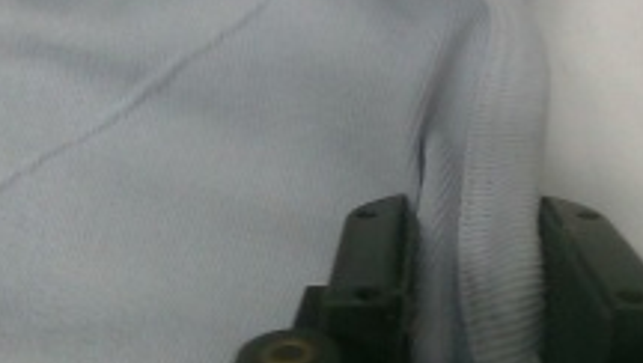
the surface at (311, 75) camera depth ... 16.0 cm
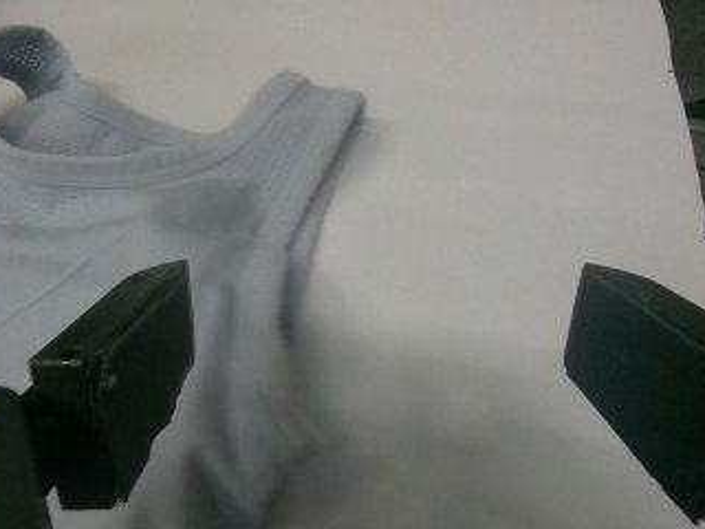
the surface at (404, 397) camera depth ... 17.3 cm
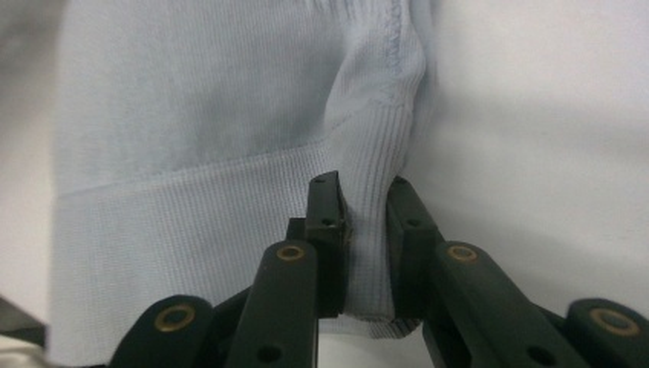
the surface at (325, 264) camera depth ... 7.8 cm
